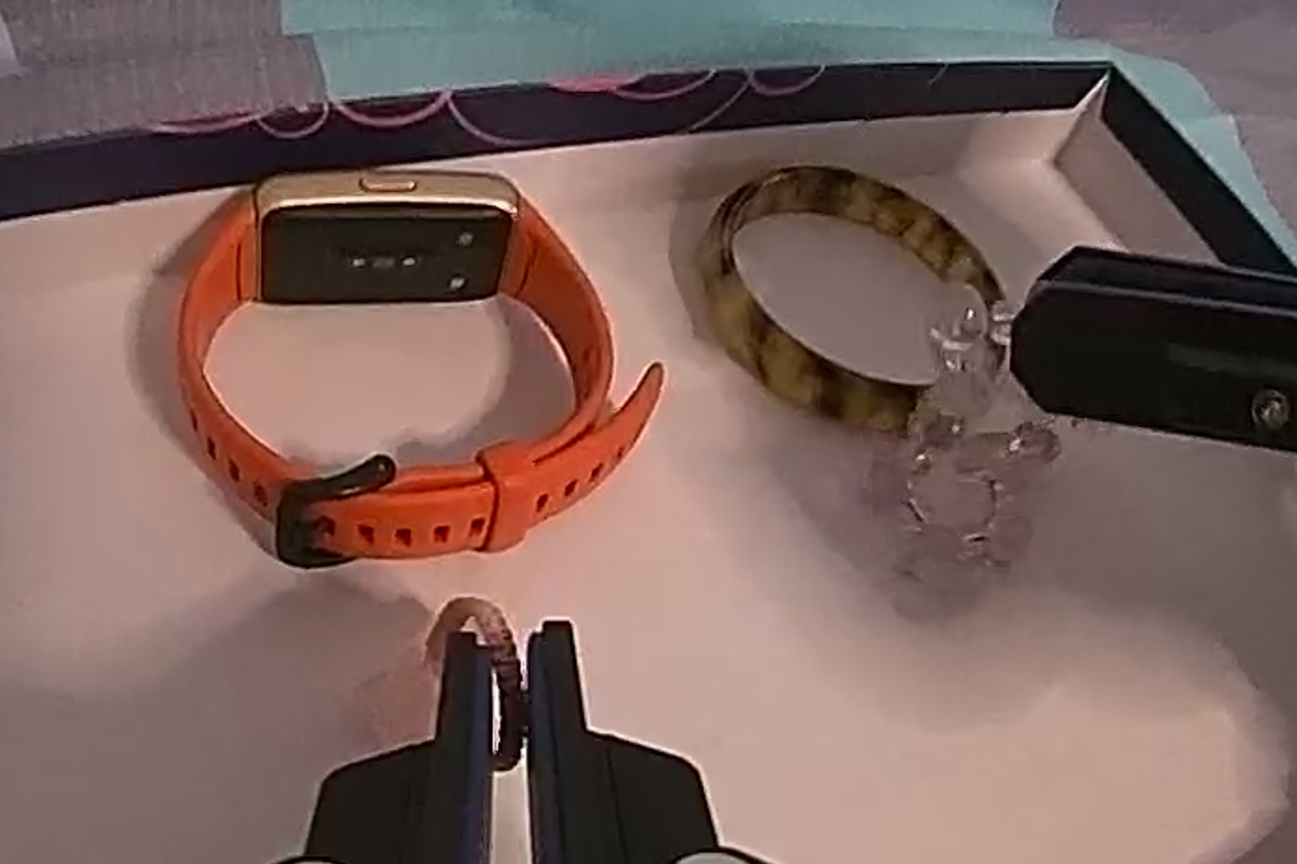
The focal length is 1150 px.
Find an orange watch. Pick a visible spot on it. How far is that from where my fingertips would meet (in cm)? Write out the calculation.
Where the fingertips would meet: at (495, 669), depth ≈ 13.1 cm
Orange watch: at (398, 232), depth ≈ 18.1 cm
Forward = object depth - fingertip depth = 18.1 - 13.1 = 5.0 cm
Right of the fingertips ≈ -1.5 cm
Down from the fingertips ≈ -5.7 cm
Straight-line distance = √(forward² + right² + down²) = √(5.0² + (-1.5)² + (-5.7)²) = 7.7 cm
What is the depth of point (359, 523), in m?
0.152
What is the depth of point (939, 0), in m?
0.318
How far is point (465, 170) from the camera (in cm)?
19.8
